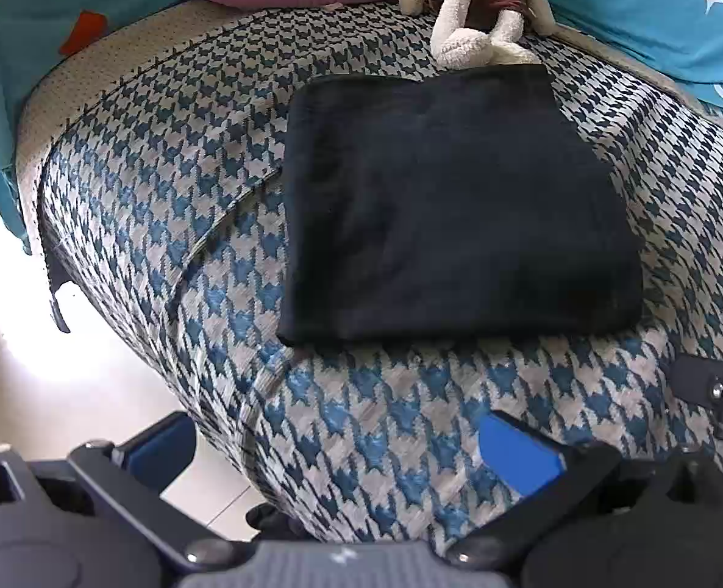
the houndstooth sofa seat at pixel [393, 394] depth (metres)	0.21
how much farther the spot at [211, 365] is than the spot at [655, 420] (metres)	0.05
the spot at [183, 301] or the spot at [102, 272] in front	spot at [183, 301]
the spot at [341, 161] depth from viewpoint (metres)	0.26
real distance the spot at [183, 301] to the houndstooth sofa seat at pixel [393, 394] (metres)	0.13
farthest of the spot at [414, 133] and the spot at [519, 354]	spot at [414, 133]
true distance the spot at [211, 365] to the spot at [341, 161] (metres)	0.14
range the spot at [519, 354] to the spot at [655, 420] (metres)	0.08
